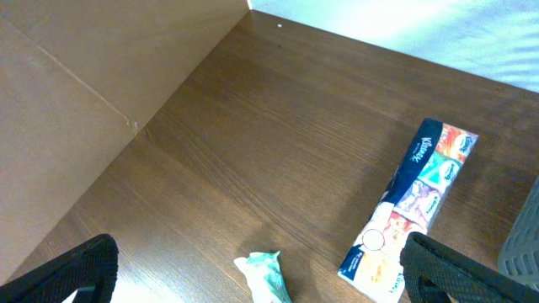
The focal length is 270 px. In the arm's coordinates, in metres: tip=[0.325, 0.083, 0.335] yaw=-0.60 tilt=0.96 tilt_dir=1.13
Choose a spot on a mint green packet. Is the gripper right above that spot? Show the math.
Mint green packet: pixel (258, 266)
Spot straight below the gripper: (319, 284)
Error right in the image ≈ -0.078 m
Error up in the image ≈ 0.020 m
Image right, in the arm's axes = (cos(yaw), sin(yaw)) = (cos(-0.60), sin(-0.60)) = (0.825, -0.565)
Image up, in the arm's axes = (-sin(yaw), cos(yaw)) = (0.565, 0.825)
Move = error right × image right + error up × image up = -0.078 × (0.825, -0.565) + 0.020 × (0.565, 0.825) = (-0.053, 0.061) m
New position = tip + move = (0.325, 0.083) + (-0.053, 0.061) = (0.272, 0.144) m
Length of the move = √((-0.053)² + 0.061²) = 0.081 m
Lined up (within 0.02 m)? 0.081 ≥ 0.02, so no
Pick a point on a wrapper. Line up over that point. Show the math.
Wrapper: pixel (442, 144)
Spot straight below the gripper: (319, 284)
Error right in the image ≈ 0.189 m
Error up in the image ≈ 0.175 m
Image right, in the arm's axes = (cos(yaw), sin(yaw)) = (cos(-0.60), sin(-0.60)) = (0.825, -0.565)
Image up, in the arm's axes = (-sin(yaw), cos(yaw)) = (0.565, 0.825)
Move = error right × image right + error up × image up = 0.189 × (0.825, -0.565) + 0.175 × (0.565, 0.825) = (0.255, 0.038) m
New position = tip + move = (0.325, 0.083) + (0.255, 0.038) = (0.580, 0.121) m
Length of the move = √(0.255² + 0.038²) = 0.258 m
Lined up before moving (within 0.02 m)? 0.258 ≥ 0.02, so no
